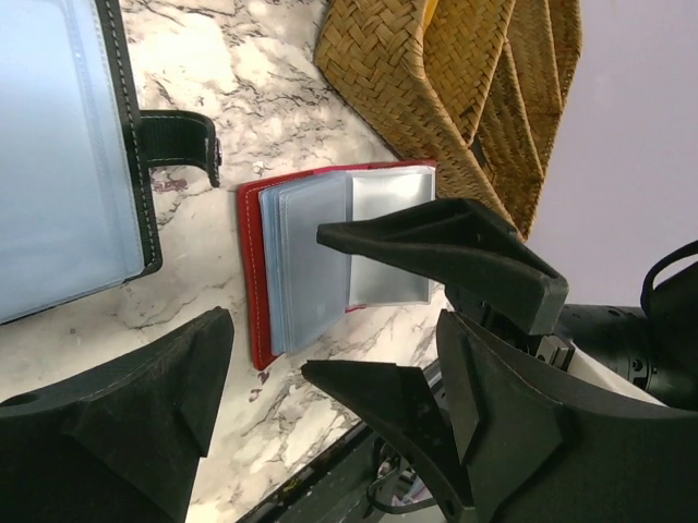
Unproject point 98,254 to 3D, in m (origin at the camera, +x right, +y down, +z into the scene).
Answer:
(-0.089, -0.004, 0.149)

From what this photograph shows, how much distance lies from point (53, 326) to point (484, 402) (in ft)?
0.48

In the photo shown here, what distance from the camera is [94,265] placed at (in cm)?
14.9

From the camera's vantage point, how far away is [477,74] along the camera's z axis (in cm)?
28.1

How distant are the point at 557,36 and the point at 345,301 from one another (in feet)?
1.40

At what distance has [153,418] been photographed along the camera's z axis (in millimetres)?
91

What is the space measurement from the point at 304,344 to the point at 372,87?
0.15 metres

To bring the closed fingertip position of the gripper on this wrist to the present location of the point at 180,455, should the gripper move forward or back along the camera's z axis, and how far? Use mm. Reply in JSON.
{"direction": "back", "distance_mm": 45}

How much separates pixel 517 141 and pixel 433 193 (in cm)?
18.4

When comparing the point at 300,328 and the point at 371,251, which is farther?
the point at 300,328

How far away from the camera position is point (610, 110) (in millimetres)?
590

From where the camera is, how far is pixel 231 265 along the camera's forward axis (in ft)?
0.70

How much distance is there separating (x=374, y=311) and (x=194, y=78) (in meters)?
0.23

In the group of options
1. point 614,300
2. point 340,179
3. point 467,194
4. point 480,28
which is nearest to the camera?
point 340,179

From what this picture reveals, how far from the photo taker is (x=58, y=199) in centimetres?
13.8

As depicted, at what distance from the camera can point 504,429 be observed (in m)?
0.09

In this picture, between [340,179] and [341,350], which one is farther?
[341,350]

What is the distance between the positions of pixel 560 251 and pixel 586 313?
49.3cm

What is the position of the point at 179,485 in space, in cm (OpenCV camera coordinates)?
(-4.3, 5.4, 10.4)

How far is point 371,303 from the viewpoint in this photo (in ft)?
0.98

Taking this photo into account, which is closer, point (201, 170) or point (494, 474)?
point (494, 474)

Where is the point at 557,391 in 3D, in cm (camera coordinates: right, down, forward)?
(3.8, 2.3, 7.8)

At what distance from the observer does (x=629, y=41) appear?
56.5 centimetres

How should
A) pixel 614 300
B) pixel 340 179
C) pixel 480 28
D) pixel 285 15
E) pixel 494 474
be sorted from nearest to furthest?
pixel 494 474 → pixel 285 15 → pixel 340 179 → pixel 480 28 → pixel 614 300

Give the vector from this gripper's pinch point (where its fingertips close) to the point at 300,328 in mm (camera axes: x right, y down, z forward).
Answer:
(-23, 16, 94)

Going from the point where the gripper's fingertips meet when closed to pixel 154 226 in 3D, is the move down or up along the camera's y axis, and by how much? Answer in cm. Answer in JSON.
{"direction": "up", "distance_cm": 3.5}

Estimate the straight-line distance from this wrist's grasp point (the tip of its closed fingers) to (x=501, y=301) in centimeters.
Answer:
6.7
